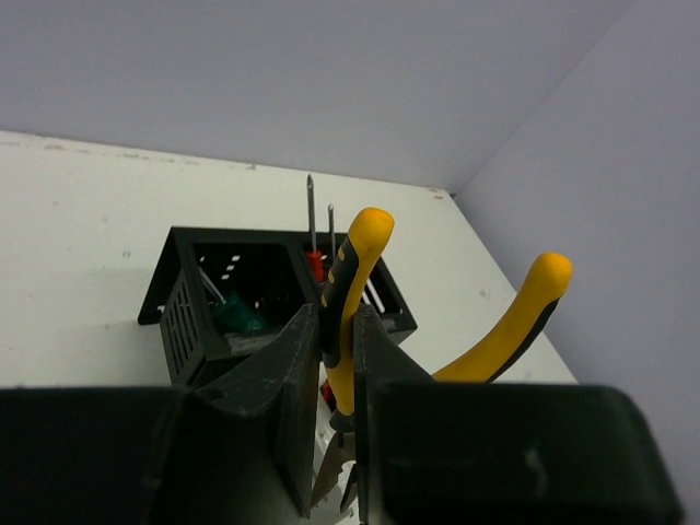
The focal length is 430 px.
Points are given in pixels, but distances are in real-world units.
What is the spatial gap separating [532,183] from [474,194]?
0.125 m

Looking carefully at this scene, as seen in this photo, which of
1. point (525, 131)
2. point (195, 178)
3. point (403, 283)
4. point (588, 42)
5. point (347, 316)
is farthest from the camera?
point (525, 131)

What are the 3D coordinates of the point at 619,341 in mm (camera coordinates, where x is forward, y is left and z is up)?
(678, -427, -118)

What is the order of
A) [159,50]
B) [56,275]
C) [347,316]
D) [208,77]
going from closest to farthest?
[347,316]
[56,275]
[159,50]
[208,77]

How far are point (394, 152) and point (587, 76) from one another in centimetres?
34.3

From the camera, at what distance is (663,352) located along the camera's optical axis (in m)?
0.634

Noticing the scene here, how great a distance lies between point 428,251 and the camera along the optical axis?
0.712 metres

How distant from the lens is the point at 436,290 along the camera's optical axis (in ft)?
2.141

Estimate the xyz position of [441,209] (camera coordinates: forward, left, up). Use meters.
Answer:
(0.841, -0.173, 0.116)

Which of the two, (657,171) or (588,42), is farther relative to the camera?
(588,42)

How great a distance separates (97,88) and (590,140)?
2.321 ft

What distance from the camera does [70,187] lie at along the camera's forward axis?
428 millimetres

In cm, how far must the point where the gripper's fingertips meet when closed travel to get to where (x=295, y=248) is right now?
20.5

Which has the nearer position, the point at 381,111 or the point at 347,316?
the point at 347,316

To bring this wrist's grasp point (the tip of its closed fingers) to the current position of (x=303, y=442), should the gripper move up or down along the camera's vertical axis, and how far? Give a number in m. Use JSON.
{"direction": "down", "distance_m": 0.024}

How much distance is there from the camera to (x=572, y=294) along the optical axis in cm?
73.2

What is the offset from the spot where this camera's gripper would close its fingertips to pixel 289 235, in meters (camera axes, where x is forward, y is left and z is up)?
(0.203, 0.047, 0.043)

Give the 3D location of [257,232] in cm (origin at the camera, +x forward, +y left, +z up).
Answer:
(33.7, 7.5, 2.8)

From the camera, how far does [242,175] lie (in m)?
0.583

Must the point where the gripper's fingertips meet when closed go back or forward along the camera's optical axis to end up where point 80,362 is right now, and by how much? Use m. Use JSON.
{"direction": "forward", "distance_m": 0.182}

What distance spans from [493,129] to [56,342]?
727mm

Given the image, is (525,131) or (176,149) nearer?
(176,149)

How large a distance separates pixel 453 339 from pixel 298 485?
1.744 ft

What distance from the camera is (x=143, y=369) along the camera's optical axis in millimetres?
353

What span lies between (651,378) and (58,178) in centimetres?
82.7

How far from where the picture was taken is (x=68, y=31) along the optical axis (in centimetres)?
38.6

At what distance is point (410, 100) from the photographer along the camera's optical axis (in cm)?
62.9
